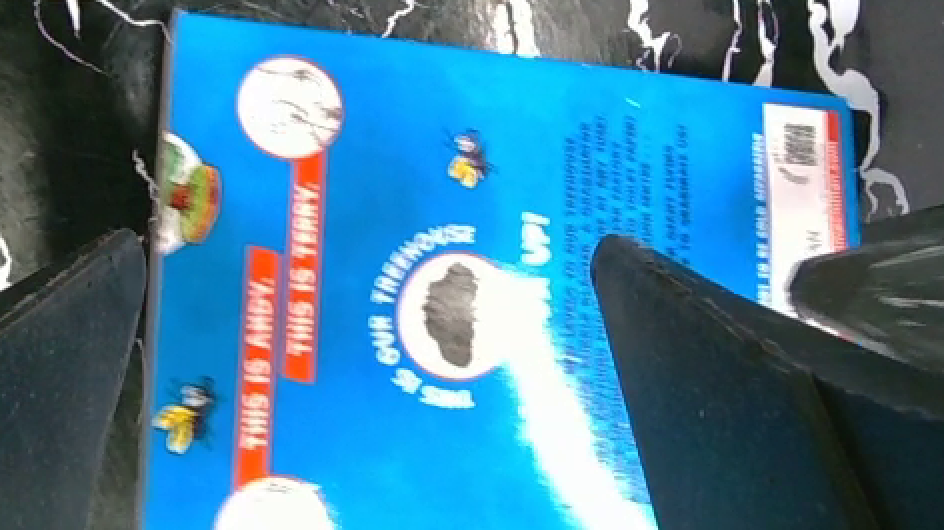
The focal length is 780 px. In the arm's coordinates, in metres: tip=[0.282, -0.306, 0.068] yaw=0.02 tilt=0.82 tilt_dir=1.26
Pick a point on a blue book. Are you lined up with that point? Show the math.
Blue book: pixel (389, 429)
Going straight down, the gripper lands at: (339, 234)
Offset right in the image ≈ 0.010 m
Offset up in the image ≈ -0.043 m
Image right, in the arm's axes = (cos(yaw), sin(yaw)) = (cos(0.02), sin(0.02)) = (1.000, 0.020)
Image up, in the arm's axes = (-sin(yaw), cos(yaw)) = (-0.020, 1.000)
Move = offset right × image right + offset up × image up = 0.010 × (1.000, 0.020) + (-0.043) × (-0.020, 1.000) = (0.011, -0.043) m
Goal = tip + move = (0.282, -0.306) + (0.011, -0.043) = (0.293, -0.349) m
Distance to move = √(0.011² + (-0.043)²) = 0.044 m
Lined up (within 0.02 m)? 0.044 ≥ 0.02, so no
